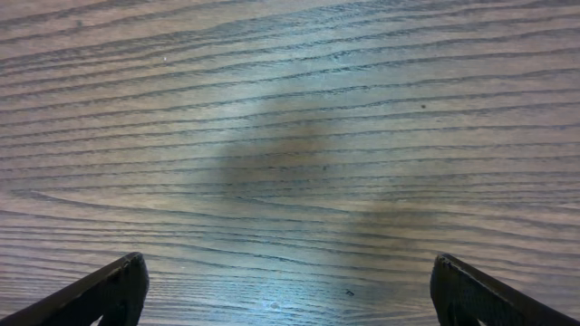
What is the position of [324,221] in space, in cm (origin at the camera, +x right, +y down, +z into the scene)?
(2.3, 3.6, 17.9)

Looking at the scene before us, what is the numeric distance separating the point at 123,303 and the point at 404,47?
0.172 m

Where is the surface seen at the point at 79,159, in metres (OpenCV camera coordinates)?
(-0.128, -0.001, 0.180)

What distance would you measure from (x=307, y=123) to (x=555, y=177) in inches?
5.80

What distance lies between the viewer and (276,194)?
178mm

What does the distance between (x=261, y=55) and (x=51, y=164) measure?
5.77 inches

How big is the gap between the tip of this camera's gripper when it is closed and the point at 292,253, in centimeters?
9.1

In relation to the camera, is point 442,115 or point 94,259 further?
point 94,259

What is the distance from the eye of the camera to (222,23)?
0.540 feet

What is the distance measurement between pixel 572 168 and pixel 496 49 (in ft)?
0.272

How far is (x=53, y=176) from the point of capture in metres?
0.182

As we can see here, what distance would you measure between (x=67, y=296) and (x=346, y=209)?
0.463 feet

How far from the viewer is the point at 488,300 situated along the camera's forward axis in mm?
69

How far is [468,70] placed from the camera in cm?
16.3

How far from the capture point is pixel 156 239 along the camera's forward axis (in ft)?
0.609

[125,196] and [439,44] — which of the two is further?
[125,196]

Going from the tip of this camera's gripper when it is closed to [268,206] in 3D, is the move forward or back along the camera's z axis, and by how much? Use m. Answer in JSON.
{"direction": "forward", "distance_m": 0.085}

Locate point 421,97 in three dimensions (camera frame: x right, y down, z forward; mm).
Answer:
(76, -37, 166)

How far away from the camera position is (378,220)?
0.178 m

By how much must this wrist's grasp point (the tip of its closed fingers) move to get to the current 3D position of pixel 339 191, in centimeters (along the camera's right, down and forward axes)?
(3.1, -1.7, 8.1)

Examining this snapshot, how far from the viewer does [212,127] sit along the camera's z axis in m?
0.174

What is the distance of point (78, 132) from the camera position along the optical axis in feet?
0.582

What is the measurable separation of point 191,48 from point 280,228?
0.118 metres

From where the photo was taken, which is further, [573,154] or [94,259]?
[94,259]

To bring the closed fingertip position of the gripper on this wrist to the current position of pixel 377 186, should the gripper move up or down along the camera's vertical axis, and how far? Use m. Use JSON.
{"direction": "up", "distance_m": 0.020}
